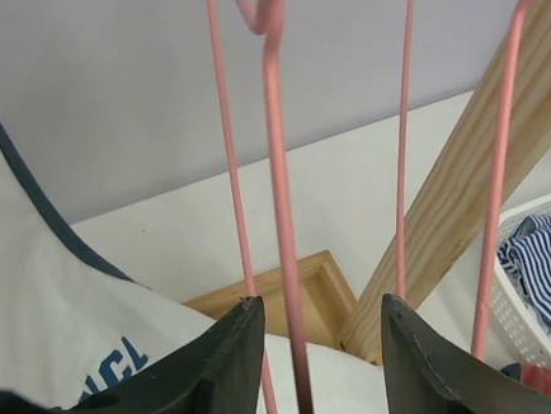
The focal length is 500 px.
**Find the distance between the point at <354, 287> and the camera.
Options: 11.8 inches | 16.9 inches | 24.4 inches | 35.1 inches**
24.4 inches

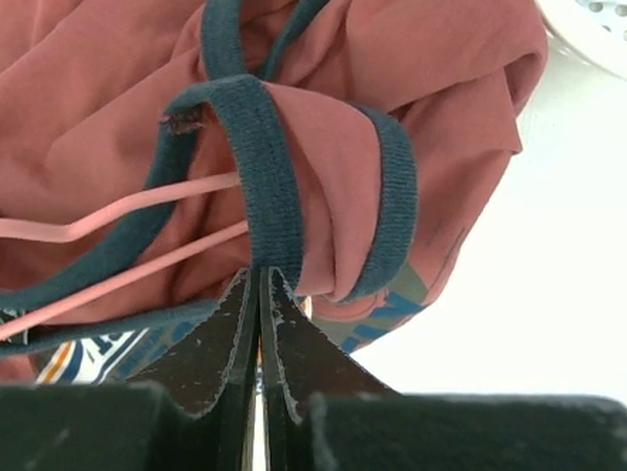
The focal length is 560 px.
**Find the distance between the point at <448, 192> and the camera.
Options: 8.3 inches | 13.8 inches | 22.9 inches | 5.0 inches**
8.3 inches

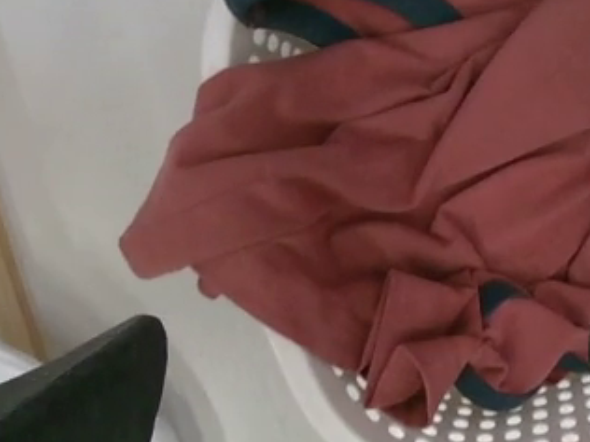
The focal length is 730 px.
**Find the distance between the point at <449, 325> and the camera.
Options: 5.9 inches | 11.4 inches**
11.4 inches

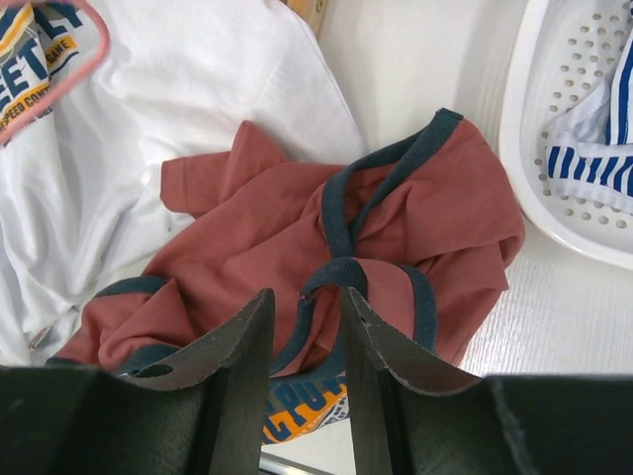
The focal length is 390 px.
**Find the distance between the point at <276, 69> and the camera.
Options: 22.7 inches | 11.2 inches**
11.2 inches

